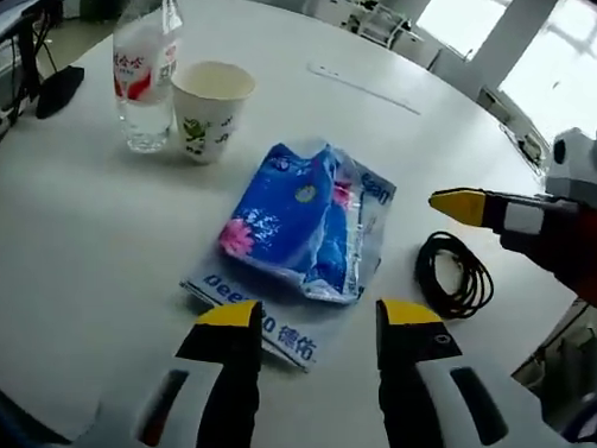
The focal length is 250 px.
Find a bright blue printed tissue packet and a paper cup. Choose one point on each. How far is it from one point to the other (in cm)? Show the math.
Bright blue printed tissue packet: at (294, 225), depth ≈ 18.3 cm
Paper cup: at (195, 82), depth ≈ 18.9 cm
Difference across the image ≈ 15.3 cm
Depth difference = 18.9 - 18.3 = 0.6 cm
Distance = sqrt(difference across the image^2 + depth difference^2) = sqrt(15.3^2 + 0.6^2) = 15.3 cm
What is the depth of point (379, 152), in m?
0.358
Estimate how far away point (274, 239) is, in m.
0.174
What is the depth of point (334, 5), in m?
2.475
